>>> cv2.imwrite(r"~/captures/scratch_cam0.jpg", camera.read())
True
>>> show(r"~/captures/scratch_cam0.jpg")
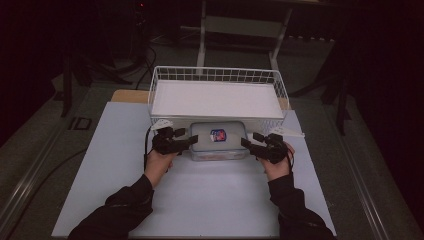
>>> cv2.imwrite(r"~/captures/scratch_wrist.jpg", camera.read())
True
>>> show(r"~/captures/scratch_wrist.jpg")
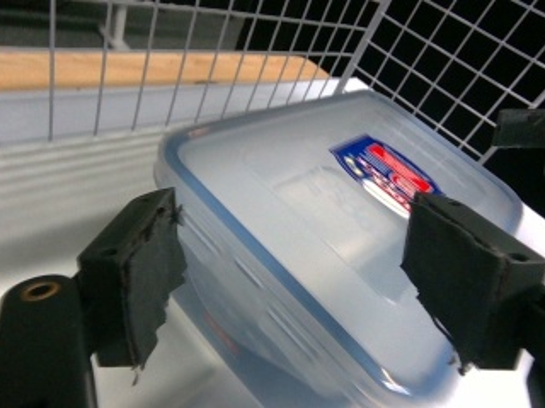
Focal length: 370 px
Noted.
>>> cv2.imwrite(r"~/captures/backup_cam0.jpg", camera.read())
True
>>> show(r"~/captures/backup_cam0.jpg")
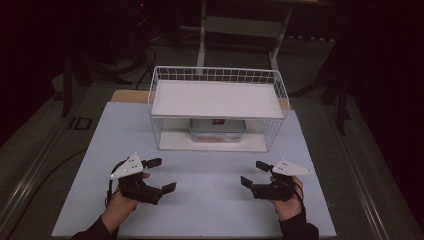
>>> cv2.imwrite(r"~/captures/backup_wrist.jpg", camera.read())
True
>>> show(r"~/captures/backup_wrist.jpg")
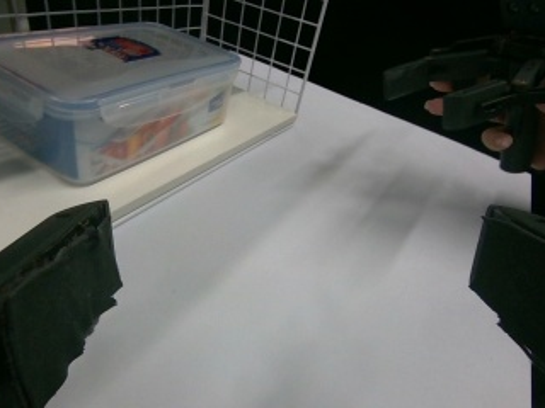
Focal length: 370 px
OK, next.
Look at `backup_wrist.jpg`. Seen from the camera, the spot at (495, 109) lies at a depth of 24.3 centimeters.
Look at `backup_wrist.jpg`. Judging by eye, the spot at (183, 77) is 28.5 centimeters from the camera.
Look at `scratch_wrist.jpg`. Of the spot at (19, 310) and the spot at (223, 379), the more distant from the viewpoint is the spot at (223, 379).
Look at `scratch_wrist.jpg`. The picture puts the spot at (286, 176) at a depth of 15.0 centimeters.
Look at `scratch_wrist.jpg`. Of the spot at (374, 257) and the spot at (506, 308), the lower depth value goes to the spot at (506, 308).
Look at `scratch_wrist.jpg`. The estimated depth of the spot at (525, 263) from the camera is 6.4 centimeters.
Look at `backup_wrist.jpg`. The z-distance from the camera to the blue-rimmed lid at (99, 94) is 23.0 centimeters.
